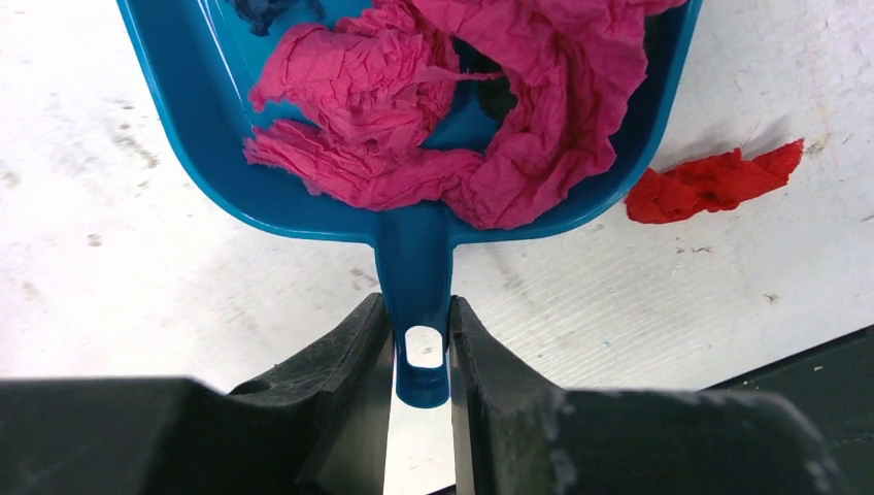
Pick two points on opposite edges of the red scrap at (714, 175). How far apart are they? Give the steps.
True span ≈ 2.3 cm
Edges: (710, 156), (723, 210)
Span in the image = √((723 − 710)² + (210 − 156)²) = 56 px
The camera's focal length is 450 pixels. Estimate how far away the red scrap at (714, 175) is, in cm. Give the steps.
Depth = focal length × true span / span in the image = 450 × 2.3 / 56 = 18.5 cm
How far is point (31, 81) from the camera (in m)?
0.199
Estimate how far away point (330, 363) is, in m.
0.086
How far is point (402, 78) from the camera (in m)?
0.091
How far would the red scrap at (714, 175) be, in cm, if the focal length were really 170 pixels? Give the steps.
Depth = focal length × true span / span in the image = 170 × 2.3 / 56 = 7.0 cm
